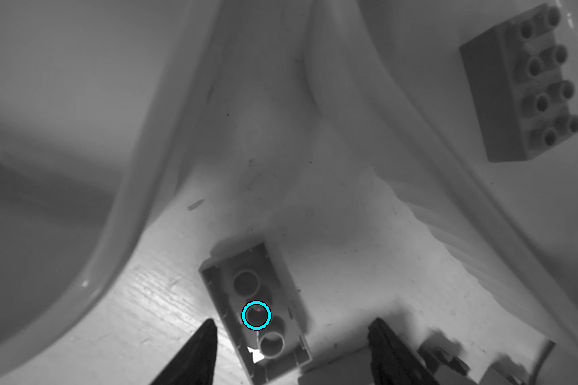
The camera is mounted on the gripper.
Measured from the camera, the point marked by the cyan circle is 11cm away.
